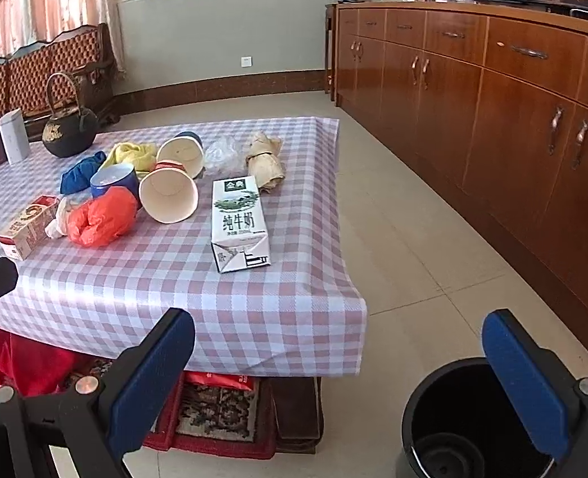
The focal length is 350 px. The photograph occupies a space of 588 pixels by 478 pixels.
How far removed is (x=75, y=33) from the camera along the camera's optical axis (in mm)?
2015

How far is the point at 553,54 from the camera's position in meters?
0.583

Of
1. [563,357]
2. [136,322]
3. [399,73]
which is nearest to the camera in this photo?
[136,322]

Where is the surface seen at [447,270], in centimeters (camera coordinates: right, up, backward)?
(46.0, -10.0, -96.7)

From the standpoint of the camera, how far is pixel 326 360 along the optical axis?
0.351m

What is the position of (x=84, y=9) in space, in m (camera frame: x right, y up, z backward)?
(-1.820, 1.793, -1.982)

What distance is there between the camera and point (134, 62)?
7.847 ft

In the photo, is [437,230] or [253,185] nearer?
[253,185]

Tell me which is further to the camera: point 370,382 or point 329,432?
point 370,382

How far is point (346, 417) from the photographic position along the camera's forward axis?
0.637 meters

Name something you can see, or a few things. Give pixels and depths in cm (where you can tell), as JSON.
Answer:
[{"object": "green milk carton", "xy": [239, 217], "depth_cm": 33.7}, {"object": "long wooden cabinet", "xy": [559, 116], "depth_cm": 62.6}, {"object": "orange plastic bag", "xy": [100, 217], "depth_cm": 34.8}, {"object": "red carton", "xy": [27, 225]}, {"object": "black bin", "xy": [474, 436], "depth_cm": 52.1}]

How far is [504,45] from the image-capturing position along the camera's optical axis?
0.741m

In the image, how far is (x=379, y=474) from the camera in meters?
0.527

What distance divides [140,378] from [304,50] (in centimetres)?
297.2

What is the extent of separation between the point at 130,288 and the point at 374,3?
178.7 centimetres

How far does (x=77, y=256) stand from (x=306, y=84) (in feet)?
9.077

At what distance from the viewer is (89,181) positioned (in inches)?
20.10

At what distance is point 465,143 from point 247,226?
102.0cm
